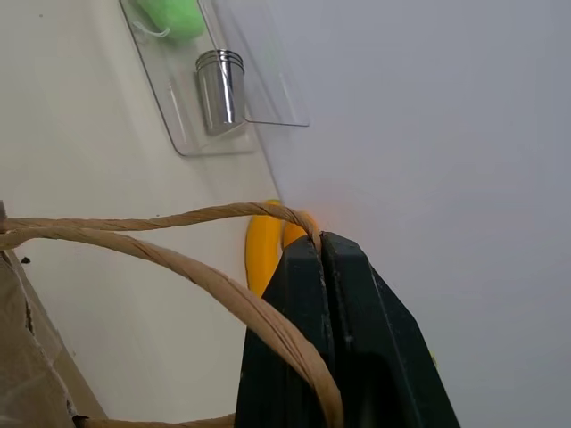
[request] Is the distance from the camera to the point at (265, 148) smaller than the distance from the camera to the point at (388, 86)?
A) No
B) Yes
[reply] A)
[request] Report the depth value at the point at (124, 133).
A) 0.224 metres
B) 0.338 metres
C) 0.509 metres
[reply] B)
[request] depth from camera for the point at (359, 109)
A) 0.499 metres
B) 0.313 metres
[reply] A)
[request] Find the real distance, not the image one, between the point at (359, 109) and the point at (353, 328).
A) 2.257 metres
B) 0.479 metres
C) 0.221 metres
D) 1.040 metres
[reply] B)
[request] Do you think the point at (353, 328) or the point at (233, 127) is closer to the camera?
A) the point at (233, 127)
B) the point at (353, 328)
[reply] B)
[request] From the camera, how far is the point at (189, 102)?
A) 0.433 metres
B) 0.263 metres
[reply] A)
